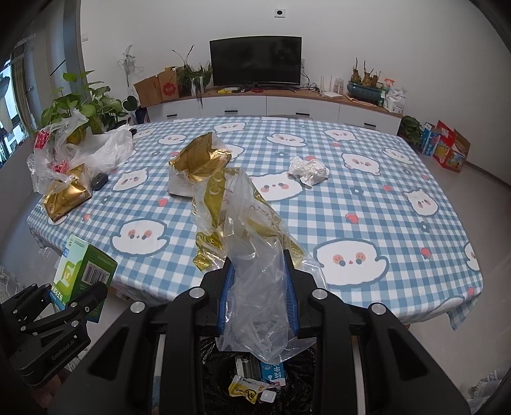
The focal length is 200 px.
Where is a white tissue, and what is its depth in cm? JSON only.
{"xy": [313, 172], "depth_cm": 35.3}
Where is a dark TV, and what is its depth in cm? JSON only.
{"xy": [251, 59], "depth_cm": 123.8}
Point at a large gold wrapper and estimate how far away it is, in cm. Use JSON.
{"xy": [199, 160], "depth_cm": 38.6}
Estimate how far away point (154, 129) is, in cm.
62.5
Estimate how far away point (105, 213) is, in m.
0.324
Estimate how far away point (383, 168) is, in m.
0.419
